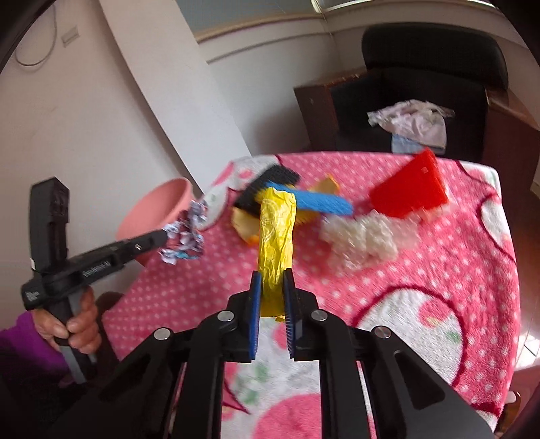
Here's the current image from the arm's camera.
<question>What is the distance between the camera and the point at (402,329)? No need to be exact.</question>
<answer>The camera is 5in from the point at (402,329).</answer>
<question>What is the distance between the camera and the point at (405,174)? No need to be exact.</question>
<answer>The camera is 7in from the point at (405,174).</answer>
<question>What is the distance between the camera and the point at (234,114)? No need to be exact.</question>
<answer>The camera is 40in from the point at (234,114).</answer>
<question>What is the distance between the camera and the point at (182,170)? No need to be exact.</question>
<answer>The camera is 35in from the point at (182,170).</answer>
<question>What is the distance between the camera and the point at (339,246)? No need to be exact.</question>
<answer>The camera is 7in from the point at (339,246).</answer>
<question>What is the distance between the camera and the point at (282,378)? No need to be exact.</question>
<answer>The camera is 6in from the point at (282,378).</answer>
